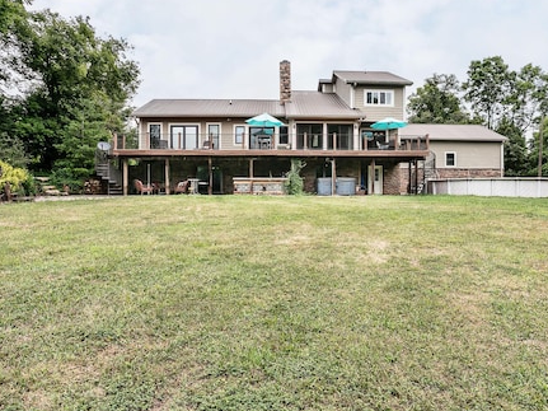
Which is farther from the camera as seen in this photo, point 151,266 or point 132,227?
point 132,227

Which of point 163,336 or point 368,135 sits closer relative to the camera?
point 163,336

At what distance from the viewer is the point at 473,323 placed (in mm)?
2729

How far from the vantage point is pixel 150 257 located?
468 centimetres

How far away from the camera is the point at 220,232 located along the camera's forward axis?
6.25 meters

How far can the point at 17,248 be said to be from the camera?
5.14m

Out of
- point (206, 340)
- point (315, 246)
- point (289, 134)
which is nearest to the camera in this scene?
point (206, 340)

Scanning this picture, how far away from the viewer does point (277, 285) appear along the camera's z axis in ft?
12.0

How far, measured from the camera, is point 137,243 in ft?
17.8

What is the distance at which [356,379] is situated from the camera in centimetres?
213

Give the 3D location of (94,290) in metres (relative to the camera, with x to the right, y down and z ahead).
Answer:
(-1.76, 0.83, 3.60)

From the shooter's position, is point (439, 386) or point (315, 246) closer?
point (439, 386)

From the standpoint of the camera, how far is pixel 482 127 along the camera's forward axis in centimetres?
2287

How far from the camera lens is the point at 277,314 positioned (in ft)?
9.87

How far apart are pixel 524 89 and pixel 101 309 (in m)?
38.4

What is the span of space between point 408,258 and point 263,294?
7.02 feet

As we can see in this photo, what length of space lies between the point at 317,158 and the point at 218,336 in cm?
1545

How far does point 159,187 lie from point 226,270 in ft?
49.1

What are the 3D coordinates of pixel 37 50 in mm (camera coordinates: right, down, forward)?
(-13266, -8802, 20234)

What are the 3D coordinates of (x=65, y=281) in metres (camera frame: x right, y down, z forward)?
(-2.16, 0.79, 3.81)

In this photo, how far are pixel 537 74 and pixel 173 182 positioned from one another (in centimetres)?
3334

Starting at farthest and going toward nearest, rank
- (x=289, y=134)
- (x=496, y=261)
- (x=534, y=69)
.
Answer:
(x=534, y=69) → (x=289, y=134) → (x=496, y=261)

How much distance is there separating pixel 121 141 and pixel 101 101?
16.1 ft
